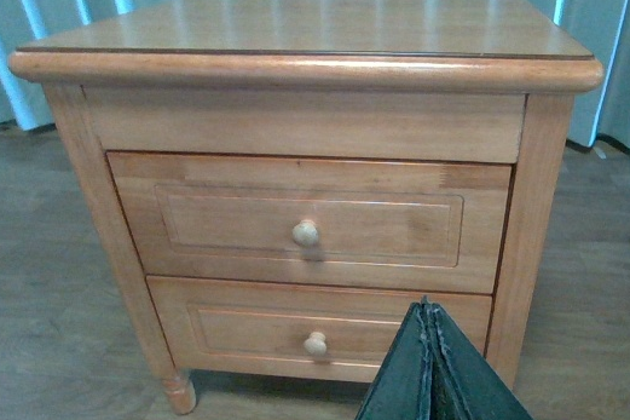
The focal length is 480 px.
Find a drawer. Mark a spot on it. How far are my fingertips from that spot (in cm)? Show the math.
Where the fingertips would meet: at (412, 314), depth ≈ 10.0 cm
Drawer: at (410, 225), depth ≈ 45.4 cm
Forward = object depth − fingertip depth = 45.4 − 10.0 = 35.4 cm
Right of the fingertips ≈ 2.6 cm
Down from the fingertips ≈ -0.5 cm
Total distance = √(forward² + right² + down²) = √(35.4² + 2.6² + (-0.5)²) = 35.5 cm
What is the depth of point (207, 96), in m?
0.401
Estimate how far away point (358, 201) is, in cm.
44.5
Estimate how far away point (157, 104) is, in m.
0.410
